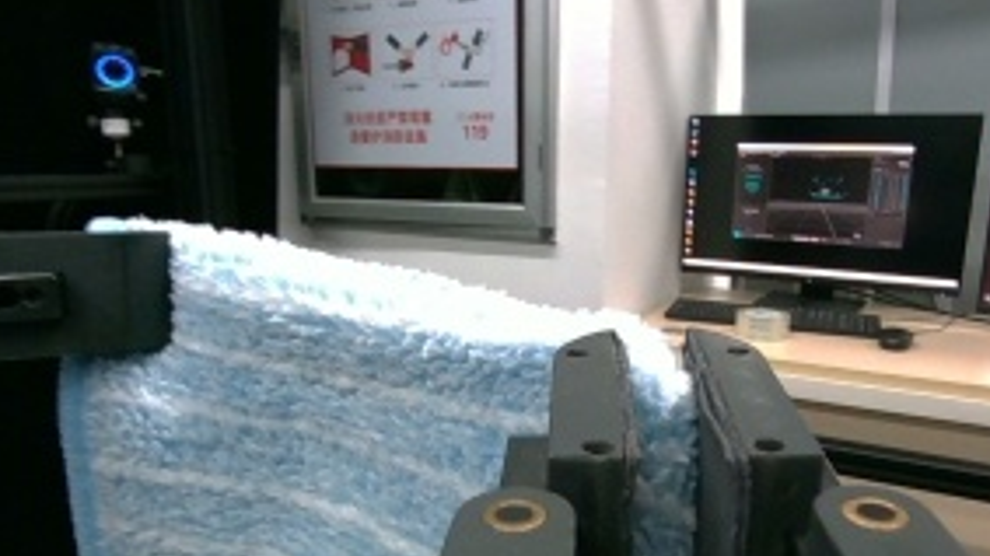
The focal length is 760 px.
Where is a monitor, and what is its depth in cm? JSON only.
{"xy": [827, 194], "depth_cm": 162.8}
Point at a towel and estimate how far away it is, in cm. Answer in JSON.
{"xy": [281, 449], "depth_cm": 15.7}
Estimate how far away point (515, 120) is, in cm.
143.2
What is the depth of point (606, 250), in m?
1.427
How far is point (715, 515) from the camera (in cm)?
8.5
